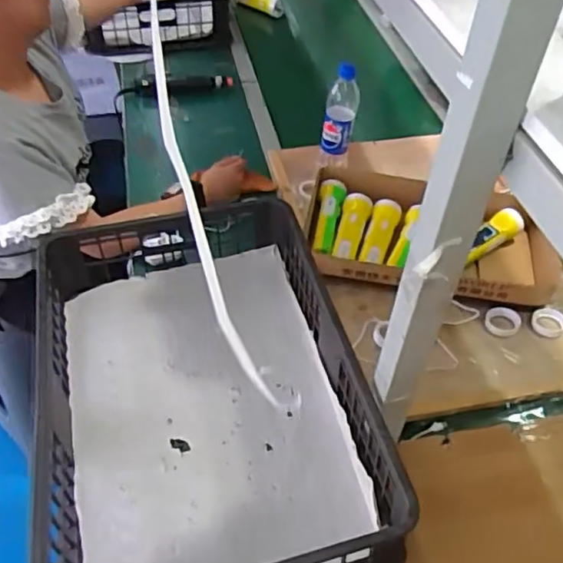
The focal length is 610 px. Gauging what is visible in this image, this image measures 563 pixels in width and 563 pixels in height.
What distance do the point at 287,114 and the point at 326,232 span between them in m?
1.201

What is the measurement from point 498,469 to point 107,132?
1.606 m

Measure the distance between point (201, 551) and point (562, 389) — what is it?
572 millimetres

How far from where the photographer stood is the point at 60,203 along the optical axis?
0.971 meters

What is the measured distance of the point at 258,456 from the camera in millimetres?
802

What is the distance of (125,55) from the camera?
1660mm

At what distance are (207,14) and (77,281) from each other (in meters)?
0.957

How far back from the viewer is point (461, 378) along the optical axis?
91.1 centimetres

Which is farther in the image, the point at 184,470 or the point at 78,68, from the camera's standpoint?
the point at 78,68

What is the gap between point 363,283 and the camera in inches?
40.16

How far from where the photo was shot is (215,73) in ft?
5.085

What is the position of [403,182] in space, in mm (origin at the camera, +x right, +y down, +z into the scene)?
(222, -180, 1115)

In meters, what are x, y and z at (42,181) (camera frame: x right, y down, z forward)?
(-0.380, -0.158, 0.964)

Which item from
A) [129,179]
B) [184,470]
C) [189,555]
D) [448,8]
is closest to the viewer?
[448,8]

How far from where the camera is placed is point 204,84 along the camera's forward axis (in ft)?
4.940

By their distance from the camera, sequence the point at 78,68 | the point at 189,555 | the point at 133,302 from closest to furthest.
1. the point at 189,555
2. the point at 133,302
3. the point at 78,68

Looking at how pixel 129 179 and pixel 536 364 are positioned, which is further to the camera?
pixel 129 179

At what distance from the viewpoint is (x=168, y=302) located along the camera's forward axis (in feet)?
3.313

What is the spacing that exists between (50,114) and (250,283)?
43.7 cm

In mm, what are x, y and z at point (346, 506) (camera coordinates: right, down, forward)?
(79, 277, 740)

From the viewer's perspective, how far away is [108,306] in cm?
100.7

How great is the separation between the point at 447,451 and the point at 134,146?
3.029ft

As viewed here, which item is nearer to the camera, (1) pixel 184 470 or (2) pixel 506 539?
(2) pixel 506 539
